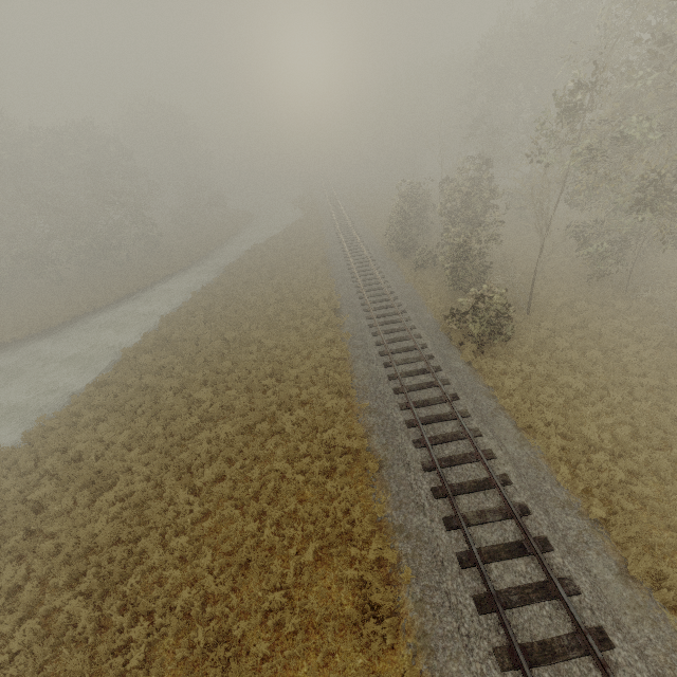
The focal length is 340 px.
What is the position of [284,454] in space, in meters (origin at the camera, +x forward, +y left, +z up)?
(13.36, 2.15, -4.57)

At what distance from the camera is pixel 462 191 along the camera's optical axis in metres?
23.0

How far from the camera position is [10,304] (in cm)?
3419

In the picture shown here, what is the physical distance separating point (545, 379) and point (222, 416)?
1481 cm

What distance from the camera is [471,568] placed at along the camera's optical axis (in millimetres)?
8828

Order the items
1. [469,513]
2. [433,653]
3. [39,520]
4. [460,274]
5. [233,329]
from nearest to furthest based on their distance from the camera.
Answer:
[433,653] < [469,513] < [39,520] < [460,274] < [233,329]

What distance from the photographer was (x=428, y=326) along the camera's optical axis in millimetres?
19344

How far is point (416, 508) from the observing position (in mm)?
10539

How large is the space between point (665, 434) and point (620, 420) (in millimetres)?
1325

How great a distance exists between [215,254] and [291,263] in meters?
14.3

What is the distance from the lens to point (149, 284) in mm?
34312

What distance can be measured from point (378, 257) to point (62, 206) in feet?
109

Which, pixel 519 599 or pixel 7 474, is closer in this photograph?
pixel 519 599

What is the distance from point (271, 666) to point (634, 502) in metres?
11.2

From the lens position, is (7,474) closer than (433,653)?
No

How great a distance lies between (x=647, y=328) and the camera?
1631 centimetres

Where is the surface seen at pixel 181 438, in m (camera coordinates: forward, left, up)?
(15.23, 7.07, -4.50)

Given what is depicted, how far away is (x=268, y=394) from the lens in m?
16.5

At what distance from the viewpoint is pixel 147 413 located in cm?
1619

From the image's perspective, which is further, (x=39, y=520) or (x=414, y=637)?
(x=39, y=520)

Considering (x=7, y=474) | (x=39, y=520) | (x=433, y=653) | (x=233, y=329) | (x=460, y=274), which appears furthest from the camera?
(x=233, y=329)
